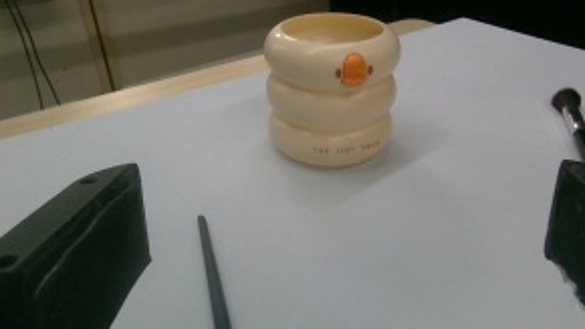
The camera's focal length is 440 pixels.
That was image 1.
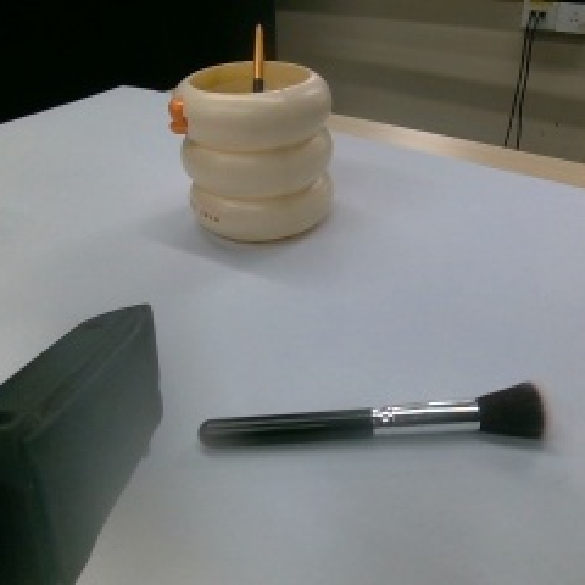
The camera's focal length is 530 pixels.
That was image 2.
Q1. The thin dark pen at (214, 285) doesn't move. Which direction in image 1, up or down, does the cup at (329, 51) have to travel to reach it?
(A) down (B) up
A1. A

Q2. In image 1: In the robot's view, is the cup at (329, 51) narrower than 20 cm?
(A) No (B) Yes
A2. B

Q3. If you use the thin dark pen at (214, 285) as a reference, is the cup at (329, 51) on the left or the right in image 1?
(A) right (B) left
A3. A

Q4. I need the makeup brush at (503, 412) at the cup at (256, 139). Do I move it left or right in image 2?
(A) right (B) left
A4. B

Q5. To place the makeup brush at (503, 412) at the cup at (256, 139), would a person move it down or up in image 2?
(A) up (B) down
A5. A

